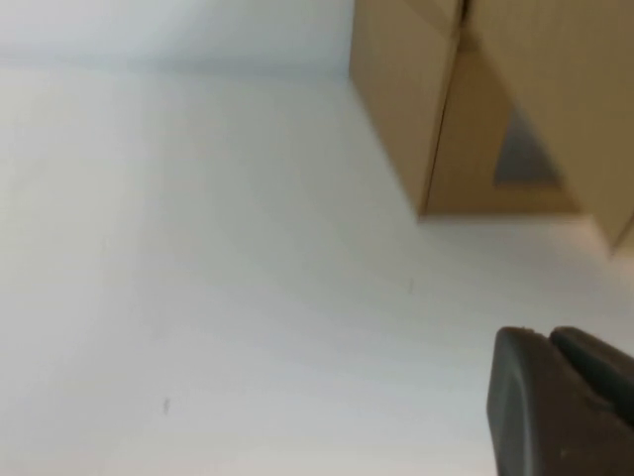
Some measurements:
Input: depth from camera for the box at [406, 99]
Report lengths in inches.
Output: 15.6 inches
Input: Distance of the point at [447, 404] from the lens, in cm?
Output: 26.4 centimetres
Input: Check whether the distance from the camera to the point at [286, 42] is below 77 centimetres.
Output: Yes
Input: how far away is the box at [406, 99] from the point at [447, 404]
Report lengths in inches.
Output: 8.3 inches
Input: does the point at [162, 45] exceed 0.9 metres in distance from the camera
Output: No
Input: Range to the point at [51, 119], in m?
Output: 0.479 metres
